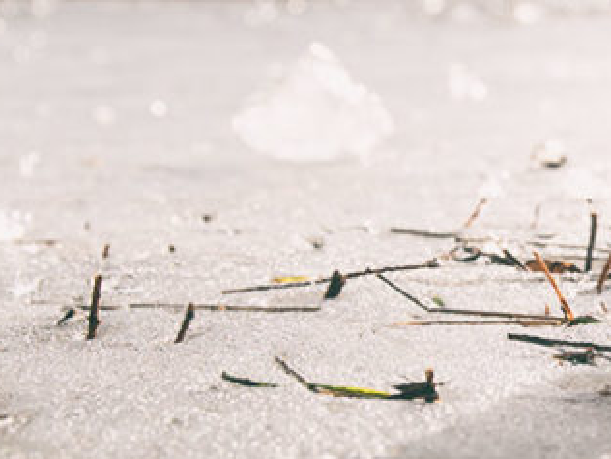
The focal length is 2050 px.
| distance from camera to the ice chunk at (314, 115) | 86 centimeters |
